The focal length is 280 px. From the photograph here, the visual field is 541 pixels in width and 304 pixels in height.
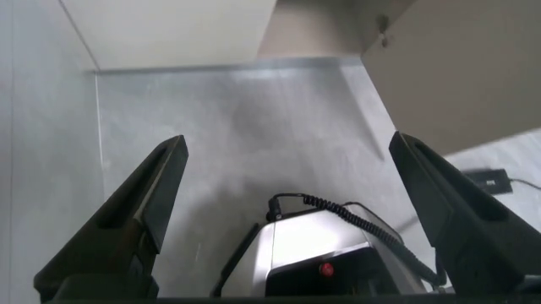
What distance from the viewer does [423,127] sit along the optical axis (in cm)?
79.7

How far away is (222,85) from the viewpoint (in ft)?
2.875

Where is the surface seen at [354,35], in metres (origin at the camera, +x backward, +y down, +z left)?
(-0.927, -0.407, -0.285)

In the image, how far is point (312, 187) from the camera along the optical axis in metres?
0.877

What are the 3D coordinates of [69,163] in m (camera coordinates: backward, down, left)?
(-0.520, 0.015, 0.380)

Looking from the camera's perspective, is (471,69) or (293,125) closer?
(471,69)

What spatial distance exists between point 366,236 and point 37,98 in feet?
2.178

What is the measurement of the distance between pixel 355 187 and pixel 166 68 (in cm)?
70.9

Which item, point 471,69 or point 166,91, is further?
point 166,91

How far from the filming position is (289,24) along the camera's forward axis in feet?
2.847

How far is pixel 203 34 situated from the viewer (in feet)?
2.085

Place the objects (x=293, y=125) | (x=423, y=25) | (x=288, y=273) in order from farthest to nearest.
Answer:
(x=293, y=125) → (x=423, y=25) → (x=288, y=273)

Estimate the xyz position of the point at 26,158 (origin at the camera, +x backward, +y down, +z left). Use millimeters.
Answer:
(-376, 4, 336)

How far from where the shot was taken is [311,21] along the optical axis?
35.23 inches

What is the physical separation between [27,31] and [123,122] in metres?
0.352

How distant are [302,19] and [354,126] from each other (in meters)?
0.402

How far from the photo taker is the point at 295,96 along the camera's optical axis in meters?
0.947

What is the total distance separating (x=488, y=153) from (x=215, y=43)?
1.137m

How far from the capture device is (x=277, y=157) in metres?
0.871

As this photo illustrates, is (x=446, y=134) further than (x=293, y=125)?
No

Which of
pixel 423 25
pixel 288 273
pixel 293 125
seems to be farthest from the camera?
pixel 293 125

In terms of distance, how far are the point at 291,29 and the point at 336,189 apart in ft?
1.741

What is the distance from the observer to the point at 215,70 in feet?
2.898
